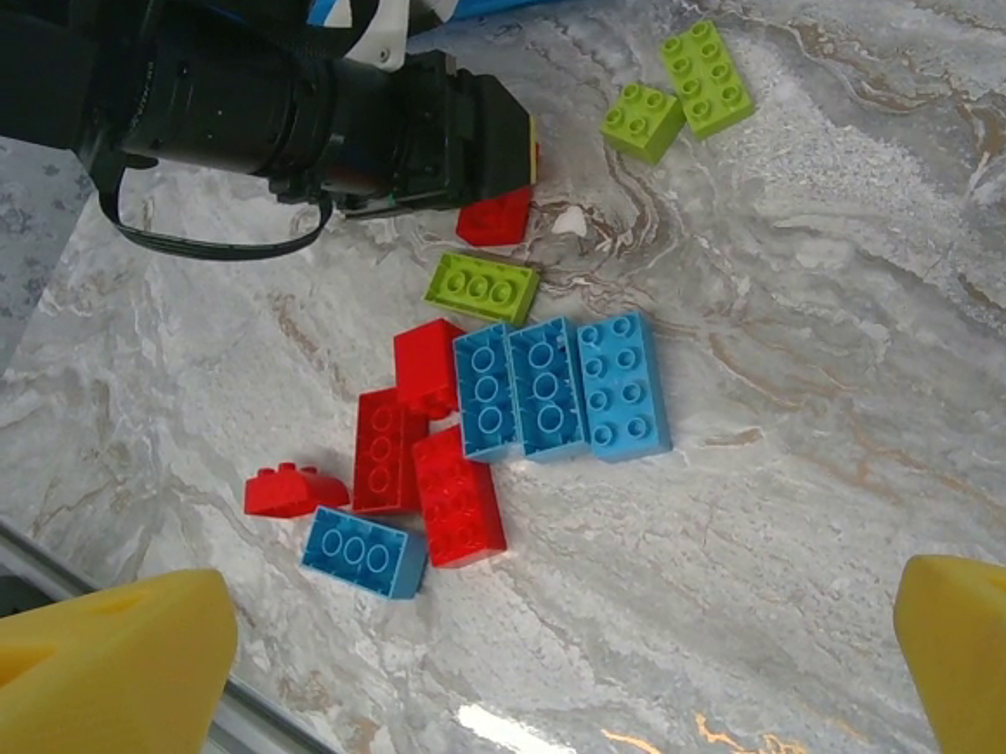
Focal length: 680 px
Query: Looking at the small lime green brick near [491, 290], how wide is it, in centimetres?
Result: About 3.2 centimetres
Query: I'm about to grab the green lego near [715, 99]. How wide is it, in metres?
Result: About 0.029 metres
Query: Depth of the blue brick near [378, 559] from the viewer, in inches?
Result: About 13.2 inches
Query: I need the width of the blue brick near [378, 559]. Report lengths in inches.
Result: About 1.2 inches
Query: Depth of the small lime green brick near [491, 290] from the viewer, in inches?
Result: About 14.3 inches
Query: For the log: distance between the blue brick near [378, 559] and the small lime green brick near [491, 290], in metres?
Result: About 0.149 metres
